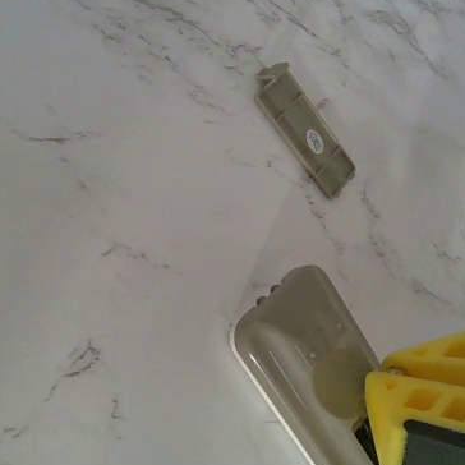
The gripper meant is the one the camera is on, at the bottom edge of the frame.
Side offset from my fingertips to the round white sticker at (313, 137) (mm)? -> 36 millimetres right
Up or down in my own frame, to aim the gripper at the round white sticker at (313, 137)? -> up
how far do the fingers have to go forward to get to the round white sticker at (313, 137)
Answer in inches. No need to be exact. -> about 6 inches
